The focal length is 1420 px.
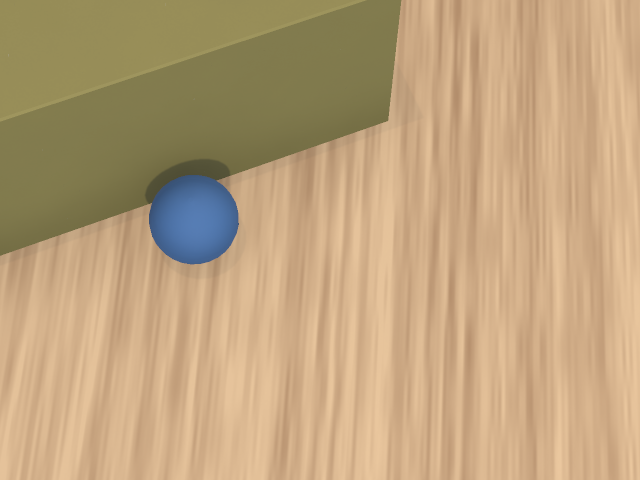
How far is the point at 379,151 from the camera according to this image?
1.919 feet

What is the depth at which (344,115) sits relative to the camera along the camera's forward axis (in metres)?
0.571

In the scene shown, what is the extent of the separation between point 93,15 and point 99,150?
0.171 ft

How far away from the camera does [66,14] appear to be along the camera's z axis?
49.6cm

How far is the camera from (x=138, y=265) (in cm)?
56.3

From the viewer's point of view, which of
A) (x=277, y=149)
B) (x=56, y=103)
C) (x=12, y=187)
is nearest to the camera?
(x=56, y=103)

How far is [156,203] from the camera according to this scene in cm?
54.3

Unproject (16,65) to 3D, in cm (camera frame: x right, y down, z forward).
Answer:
(-10.4, -6.0, 48.7)

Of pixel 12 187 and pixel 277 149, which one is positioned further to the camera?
pixel 277 149

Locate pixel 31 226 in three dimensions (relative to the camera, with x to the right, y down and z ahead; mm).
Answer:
(-112, -5, 552)

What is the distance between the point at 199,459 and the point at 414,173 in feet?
0.481

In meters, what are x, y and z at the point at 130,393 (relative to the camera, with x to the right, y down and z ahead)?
(-0.072, 0.058, 0.541)

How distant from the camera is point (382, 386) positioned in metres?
0.543

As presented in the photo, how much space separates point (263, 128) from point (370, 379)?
0.348 feet

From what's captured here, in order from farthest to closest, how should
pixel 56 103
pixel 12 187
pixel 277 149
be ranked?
pixel 277 149 > pixel 12 187 > pixel 56 103

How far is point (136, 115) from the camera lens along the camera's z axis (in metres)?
0.509

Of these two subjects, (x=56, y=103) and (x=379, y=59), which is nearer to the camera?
(x=56, y=103)

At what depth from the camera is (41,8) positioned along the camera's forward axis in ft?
1.631

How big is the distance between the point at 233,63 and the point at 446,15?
14.3cm

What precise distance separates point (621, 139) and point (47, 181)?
23.5cm

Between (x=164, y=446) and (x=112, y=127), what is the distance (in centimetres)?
12.1

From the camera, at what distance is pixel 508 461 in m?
0.531

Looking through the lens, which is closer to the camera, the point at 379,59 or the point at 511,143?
the point at 379,59
